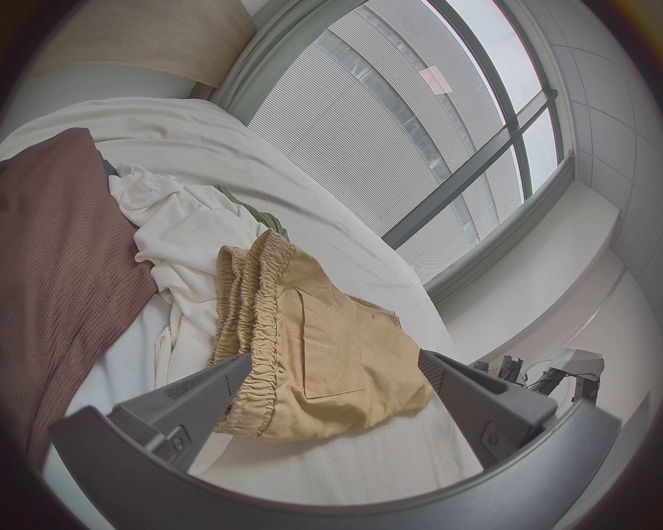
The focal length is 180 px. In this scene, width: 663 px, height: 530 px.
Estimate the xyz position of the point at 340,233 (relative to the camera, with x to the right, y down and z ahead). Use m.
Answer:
(0.033, -0.112, 0.618)

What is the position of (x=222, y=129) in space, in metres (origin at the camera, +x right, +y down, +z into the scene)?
(-0.385, -0.484, 0.480)

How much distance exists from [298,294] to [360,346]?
6.78 inches

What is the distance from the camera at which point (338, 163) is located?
3.472ft

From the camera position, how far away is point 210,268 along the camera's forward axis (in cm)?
13.8

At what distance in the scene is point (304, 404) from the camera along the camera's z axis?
5.11 inches

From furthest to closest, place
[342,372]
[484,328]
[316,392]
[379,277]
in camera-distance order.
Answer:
[484,328], [379,277], [342,372], [316,392]

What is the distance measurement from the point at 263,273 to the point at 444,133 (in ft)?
5.032

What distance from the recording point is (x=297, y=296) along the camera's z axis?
194mm

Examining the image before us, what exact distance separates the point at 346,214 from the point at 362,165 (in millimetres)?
442

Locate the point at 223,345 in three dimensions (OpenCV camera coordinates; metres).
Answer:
(-0.077, 0.058, 0.111)

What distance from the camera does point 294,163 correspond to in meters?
1.008

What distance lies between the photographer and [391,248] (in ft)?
4.513

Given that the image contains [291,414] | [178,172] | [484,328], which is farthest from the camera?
[484,328]

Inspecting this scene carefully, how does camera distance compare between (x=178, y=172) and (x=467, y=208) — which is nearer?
(x=178, y=172)

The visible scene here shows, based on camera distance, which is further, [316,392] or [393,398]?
[393,398]

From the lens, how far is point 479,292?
5.236 feet

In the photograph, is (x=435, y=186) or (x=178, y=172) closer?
(x=178, y=172)

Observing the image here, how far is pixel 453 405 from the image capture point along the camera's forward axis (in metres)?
0.054

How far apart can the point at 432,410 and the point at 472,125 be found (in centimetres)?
174.8

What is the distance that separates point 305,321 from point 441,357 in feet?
0.440

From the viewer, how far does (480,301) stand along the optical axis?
5.096 ft

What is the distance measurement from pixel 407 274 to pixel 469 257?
3.111 feet
